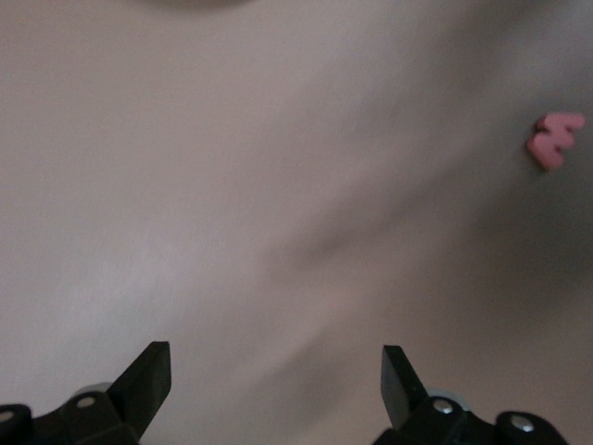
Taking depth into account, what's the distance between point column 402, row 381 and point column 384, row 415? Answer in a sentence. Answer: The straight-line distance between point column 402, row 381 and point column 384, row 415 is 166 millimeters.
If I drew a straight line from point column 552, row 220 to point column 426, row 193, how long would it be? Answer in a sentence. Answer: distance from point column 552, row 220 to point column 426, row 193 is roughly 89 millimeters
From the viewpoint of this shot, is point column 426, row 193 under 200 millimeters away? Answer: No.
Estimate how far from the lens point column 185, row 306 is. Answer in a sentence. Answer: In this image, the depth of point column 185, row 306 is roughly 256 millimeters.
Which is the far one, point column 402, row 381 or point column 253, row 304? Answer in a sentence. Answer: Comparing point column 402, row 381 with point column 253, row 304, the object at greater depth is point column 253, row 304.
